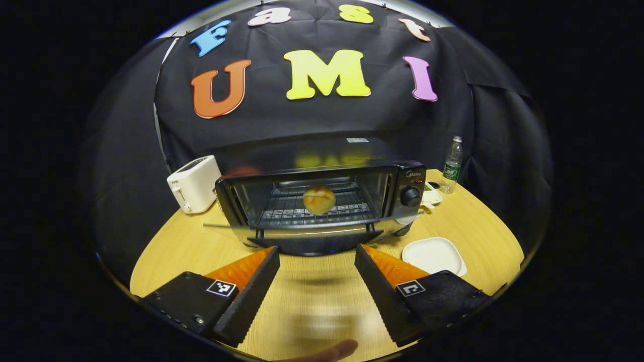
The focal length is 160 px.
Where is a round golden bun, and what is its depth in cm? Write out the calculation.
Location: (319, 199)
Opposite edges: (303, 200), (335, 200)
Apparent size = 335 − 303 = 32 px
Physical size ≈ 6.8 cm
Depth = focal length × physical size / apparent size = 160 × 6.8 / 32 = 34.0 cm
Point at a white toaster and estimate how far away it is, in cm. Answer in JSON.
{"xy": [193, 183], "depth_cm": 38.9}
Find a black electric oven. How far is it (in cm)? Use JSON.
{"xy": [410, 176], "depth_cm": 21.5}
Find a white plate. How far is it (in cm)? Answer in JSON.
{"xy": [433, 255], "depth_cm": 24.2}
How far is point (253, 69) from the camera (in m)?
0.462
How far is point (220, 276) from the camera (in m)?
0.079
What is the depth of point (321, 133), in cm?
59.0
